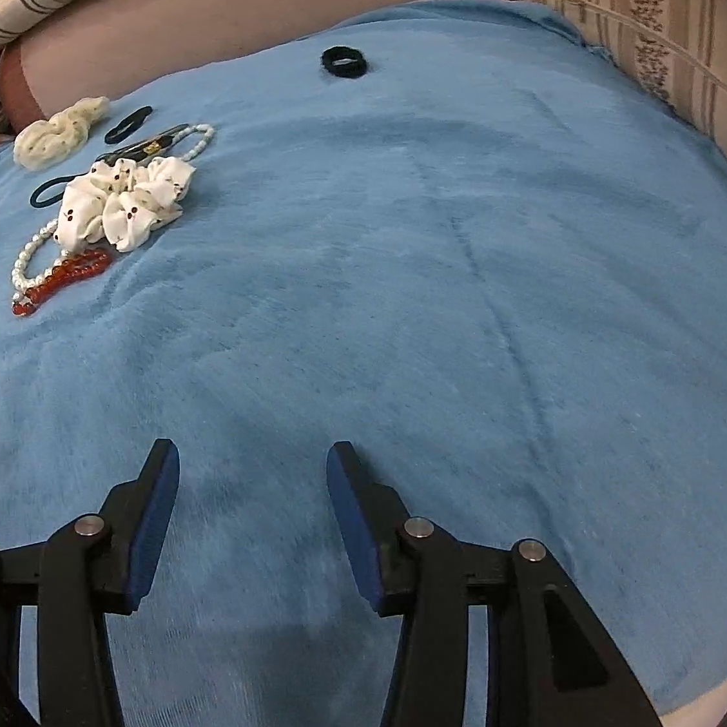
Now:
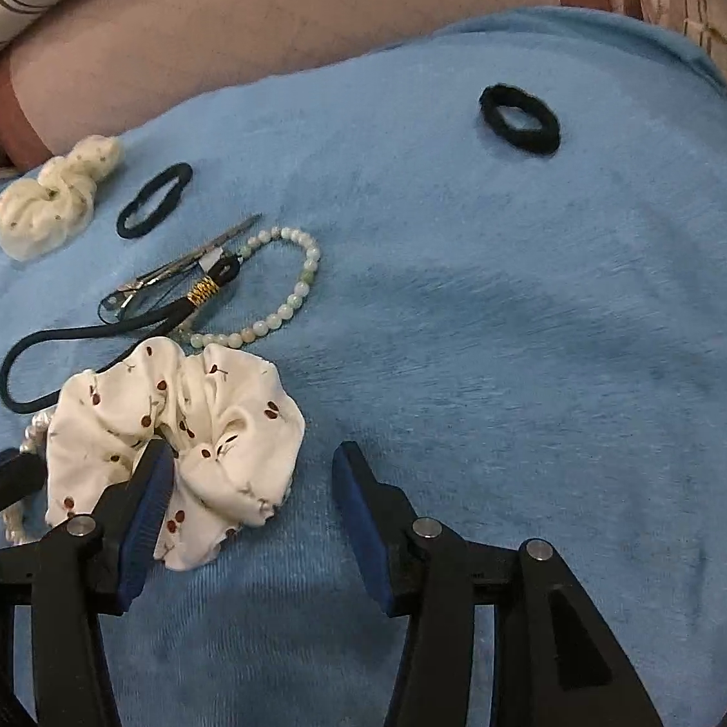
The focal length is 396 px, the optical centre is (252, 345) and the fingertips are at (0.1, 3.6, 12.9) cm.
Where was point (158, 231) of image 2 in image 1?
[131, 136]
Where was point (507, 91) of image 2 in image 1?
[342, 50]
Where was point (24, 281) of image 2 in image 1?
[35, 182]
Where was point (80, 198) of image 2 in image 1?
[80, 131]
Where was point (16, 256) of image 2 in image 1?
[31, 168]
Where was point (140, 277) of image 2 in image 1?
[120, 149]
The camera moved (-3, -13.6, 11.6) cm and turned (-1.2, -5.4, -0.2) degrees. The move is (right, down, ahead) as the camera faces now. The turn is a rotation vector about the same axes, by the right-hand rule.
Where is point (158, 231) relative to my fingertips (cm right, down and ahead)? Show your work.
Match in image 1: (131, 136)
Lens distortion: too large to triangulate
Depth ≈ 20.2 cm
Right of the camera ≈ -5.0 cm
Down from the camera ≈ -6.1 cm
From the fingertips = (right, down, depth) − fingertips = (-5.0, -6.1, 20.2) − (0.1, 3.6, 12.9) = (-5.1, -9.7, 7.3) cm
If I closed now, would that point be between the fingertips? no
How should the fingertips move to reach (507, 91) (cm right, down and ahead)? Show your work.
Match in image 1: (342, 50)
Lens distortion: too large to triangulate
Depth ≈ 14.5 cm
Right of the camera ≈ 13.6 cm
Down from the camera ≈ -13.6 cm
From the fingertips = (right, down, depth) − fingertips = (13.6, -13.6, 14.5) − (0.1, 3.6, 12.9) = (13.5, -17.2, 1.6) cm
If I closed now, would that point be between the fingertips? no
